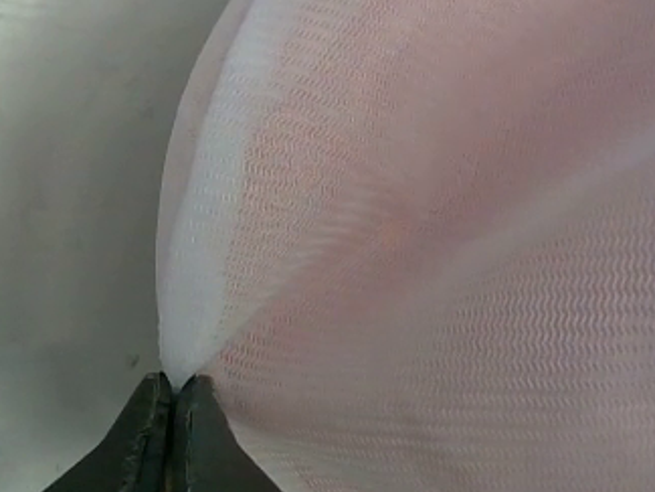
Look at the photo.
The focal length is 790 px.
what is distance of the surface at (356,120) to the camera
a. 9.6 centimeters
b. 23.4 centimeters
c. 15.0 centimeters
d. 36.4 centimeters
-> c.
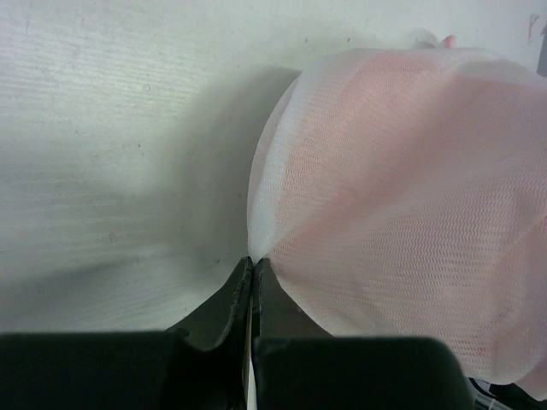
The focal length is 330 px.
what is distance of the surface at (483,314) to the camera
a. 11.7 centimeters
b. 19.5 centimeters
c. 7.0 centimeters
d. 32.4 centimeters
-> a.
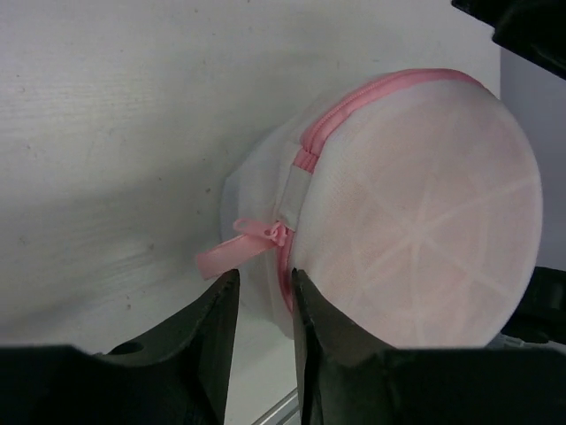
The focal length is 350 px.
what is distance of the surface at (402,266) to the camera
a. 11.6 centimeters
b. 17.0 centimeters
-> b.
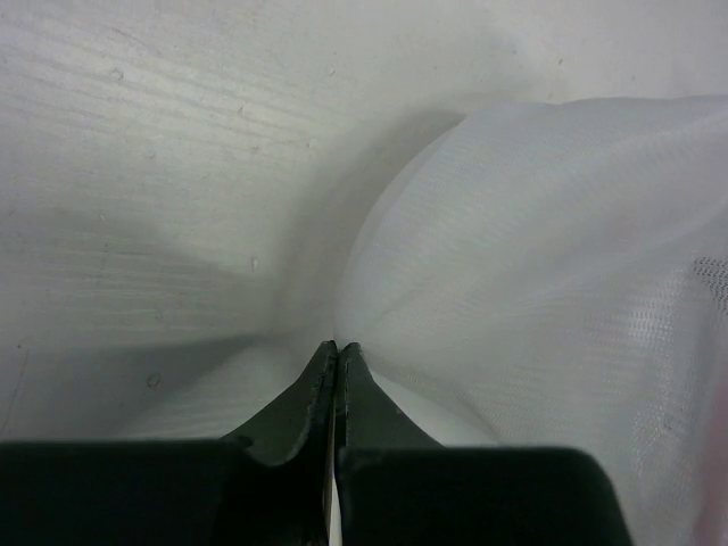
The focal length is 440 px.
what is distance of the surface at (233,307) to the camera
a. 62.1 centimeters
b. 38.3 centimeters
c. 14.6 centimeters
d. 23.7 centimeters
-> c.
